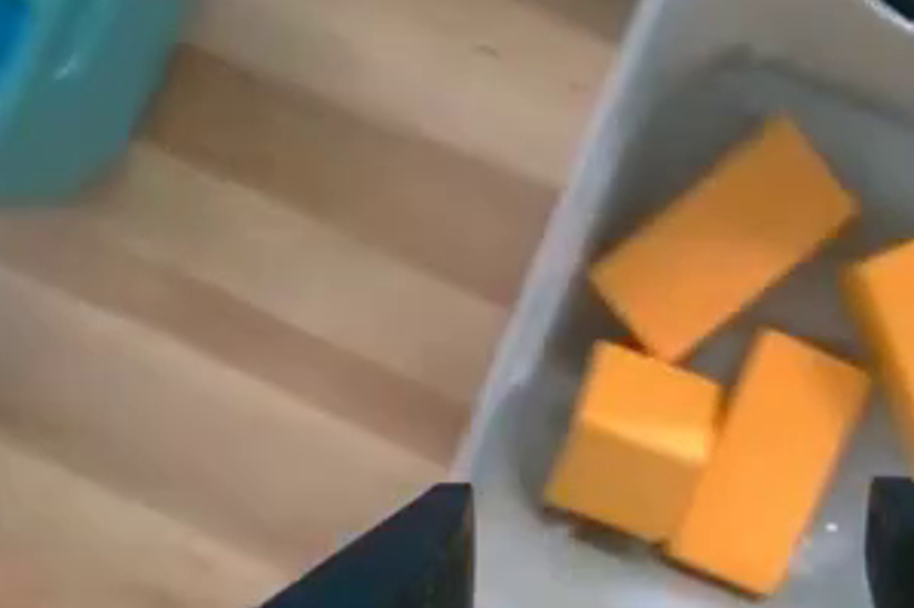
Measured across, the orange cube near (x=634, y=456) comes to 3 cm.
